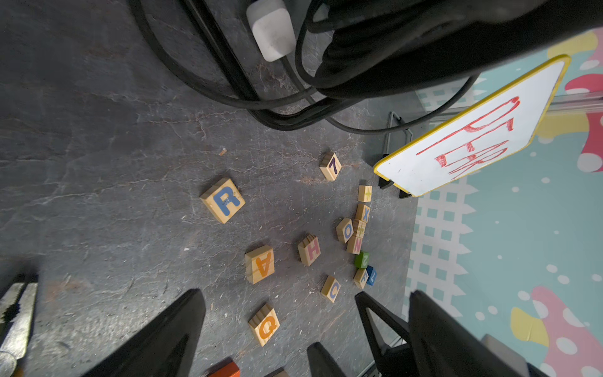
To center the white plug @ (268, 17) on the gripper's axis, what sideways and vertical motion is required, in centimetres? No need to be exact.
Move the gripper 3 centimetres to the left and 13 centimetres up.
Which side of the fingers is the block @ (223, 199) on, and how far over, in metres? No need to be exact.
Best guess: 0.08 metres to the left.
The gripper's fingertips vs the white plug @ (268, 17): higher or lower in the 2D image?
The gripper's fingertips are lower in the 2D image.
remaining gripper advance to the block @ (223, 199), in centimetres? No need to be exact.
Close to 11 centimetres.
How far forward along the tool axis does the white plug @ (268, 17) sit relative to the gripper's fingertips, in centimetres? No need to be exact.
16 centimetres.
